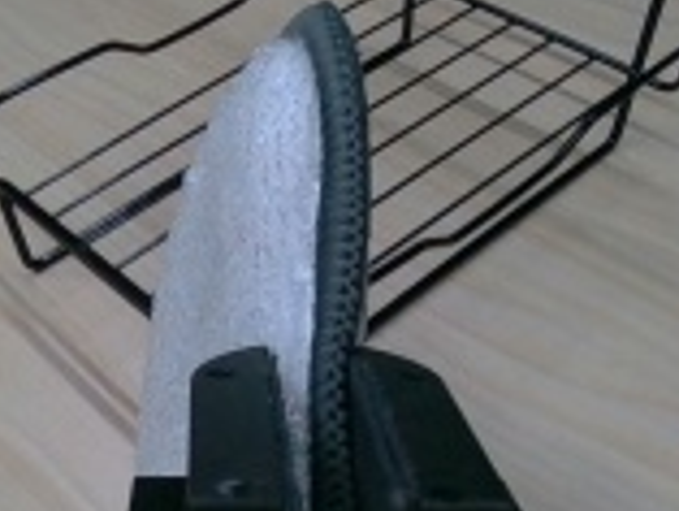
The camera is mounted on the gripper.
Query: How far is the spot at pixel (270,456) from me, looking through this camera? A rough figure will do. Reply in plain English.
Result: 8cm from the camera.
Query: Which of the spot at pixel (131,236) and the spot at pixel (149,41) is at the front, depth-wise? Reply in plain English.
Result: Closer: the spot at pixel (131,236)
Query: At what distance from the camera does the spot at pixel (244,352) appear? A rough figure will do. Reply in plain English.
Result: Estimated at 11cm.
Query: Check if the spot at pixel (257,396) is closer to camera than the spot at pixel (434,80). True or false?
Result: true
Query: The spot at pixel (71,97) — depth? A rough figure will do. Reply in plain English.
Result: 40cm, roughly.
